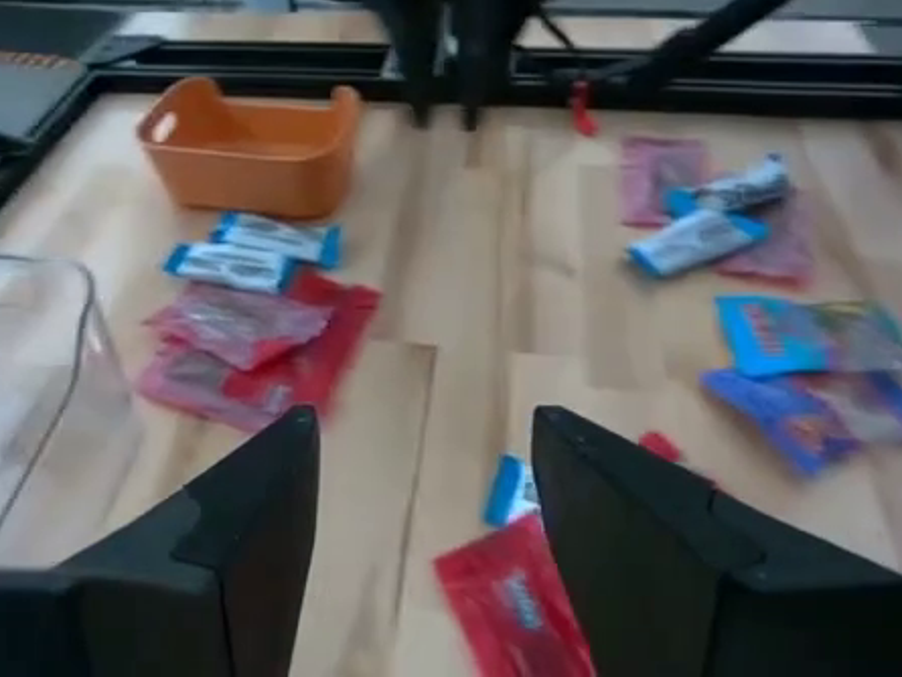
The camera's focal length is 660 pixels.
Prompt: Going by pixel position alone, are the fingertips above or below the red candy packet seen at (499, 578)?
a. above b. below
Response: a

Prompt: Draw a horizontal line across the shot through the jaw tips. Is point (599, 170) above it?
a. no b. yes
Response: b

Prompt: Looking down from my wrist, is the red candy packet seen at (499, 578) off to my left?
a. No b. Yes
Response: a

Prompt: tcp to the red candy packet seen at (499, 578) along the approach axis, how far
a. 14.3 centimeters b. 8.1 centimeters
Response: a

